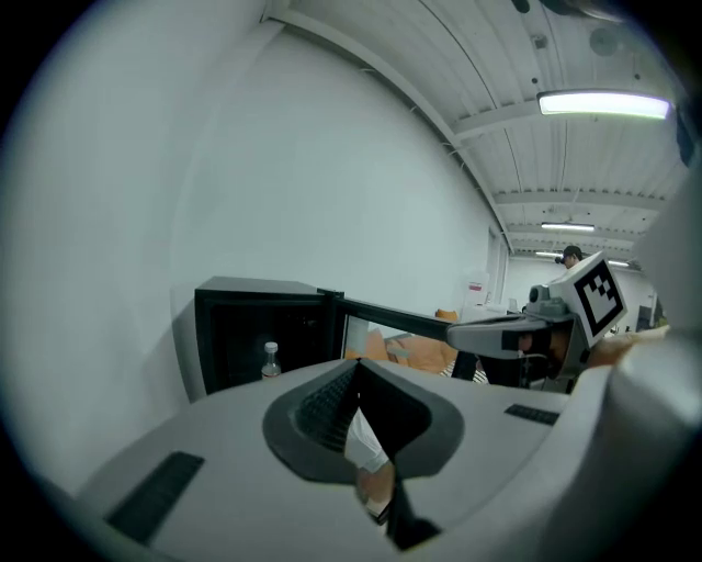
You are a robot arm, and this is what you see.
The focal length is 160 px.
> distance from camera to the spot at pixel (409, 223)?
~47.7 inches.
> Give the pixel coordinates of the bottle.
(270, 359)
> Estimate how far the spot at pixel (444, 204) lies from the spot at pixel (465, 249) in the physical scene.
~31.5 inches.
